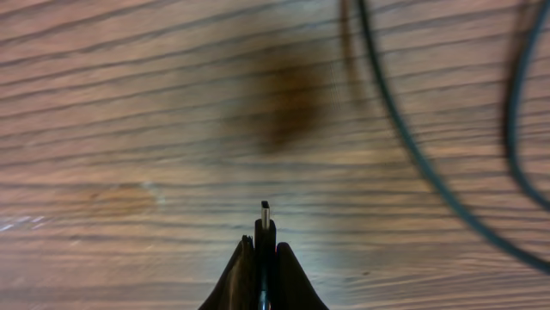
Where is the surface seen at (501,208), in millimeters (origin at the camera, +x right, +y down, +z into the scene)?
(110, 26, 132)

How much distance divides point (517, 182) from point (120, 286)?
212 millimetres

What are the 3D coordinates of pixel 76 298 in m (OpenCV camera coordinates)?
(-0.116, 0.085, 0.163)

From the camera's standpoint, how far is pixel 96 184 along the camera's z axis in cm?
13.8

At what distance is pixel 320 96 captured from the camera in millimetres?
120

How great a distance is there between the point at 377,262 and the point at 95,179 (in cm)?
15.0

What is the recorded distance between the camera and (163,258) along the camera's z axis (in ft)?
0.494

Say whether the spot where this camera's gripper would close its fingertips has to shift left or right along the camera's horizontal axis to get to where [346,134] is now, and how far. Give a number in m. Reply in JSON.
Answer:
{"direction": "right", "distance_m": 0.033}

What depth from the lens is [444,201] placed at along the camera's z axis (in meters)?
0.132

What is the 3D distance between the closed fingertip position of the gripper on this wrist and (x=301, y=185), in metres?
0.045

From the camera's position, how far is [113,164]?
0.134 meters

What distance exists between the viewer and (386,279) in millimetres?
148

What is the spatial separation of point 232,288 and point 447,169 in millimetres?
113

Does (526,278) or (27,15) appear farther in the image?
(526,278)

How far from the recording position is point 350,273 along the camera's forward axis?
0.148m

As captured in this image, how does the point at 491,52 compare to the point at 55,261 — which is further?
the point at 55,261

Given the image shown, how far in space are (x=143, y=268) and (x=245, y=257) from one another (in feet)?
0.345

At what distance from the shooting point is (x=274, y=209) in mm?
138

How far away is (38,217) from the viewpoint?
146mm

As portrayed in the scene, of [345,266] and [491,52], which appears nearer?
[491,52]

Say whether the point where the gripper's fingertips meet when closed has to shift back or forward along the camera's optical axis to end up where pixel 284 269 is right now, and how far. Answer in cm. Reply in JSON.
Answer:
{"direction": "back", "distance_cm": 2.3}

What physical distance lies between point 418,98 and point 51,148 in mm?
171

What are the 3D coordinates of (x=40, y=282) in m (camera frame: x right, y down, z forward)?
(-0.134, 0.075, 0.160)

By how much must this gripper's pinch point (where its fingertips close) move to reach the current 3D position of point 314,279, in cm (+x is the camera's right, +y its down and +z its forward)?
(2.3, 3.3, 5.6)

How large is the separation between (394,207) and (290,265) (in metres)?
0.082
